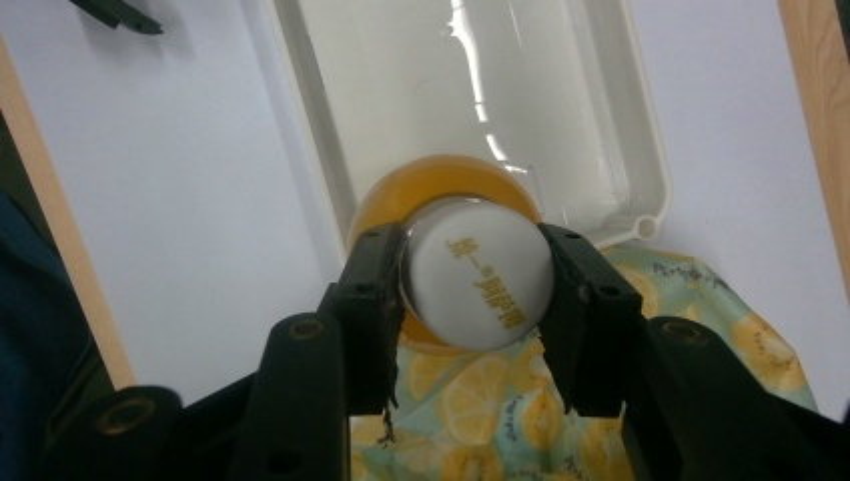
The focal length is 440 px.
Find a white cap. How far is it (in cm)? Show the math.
Position in the image: (476, 263)
Opposite edges: (403, 256), (549, 293)
Size in pixels = √((549 - 403)² + (293 - 256)²) = 151 px
Actual size ≈ 3.2 cm
Distance = focal length · actual size / size in pixels = 440 · 3.2 / 151 = 9.3 cm
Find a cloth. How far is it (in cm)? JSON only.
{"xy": [486, 427], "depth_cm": 21.1}
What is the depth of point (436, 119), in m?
0.283
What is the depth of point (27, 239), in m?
0.312
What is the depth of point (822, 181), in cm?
34.8
